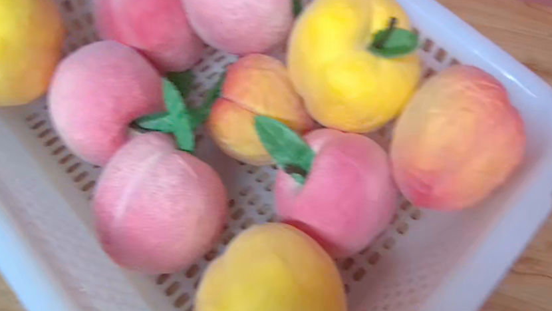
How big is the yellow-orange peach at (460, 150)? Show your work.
Physical span ≈ 6.3 cm
Edge pixels: (415, 94), (492, 190)
Apparent span = √((492 − 415)² + (190 − 94)²) = 123 px
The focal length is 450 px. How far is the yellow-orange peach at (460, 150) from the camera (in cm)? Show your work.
Depth = focal length × physical span ÷ apparent span = 450 × 6.3 ÷ 123 = 23.0 cm
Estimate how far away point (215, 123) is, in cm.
29.2
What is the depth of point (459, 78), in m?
0.236
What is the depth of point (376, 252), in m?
0.311
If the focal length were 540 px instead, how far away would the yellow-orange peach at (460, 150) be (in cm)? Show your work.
Depth = focal length × physical span ÷ apparent span = 540 × 6.3 ÷ 123 = 27.7 cm
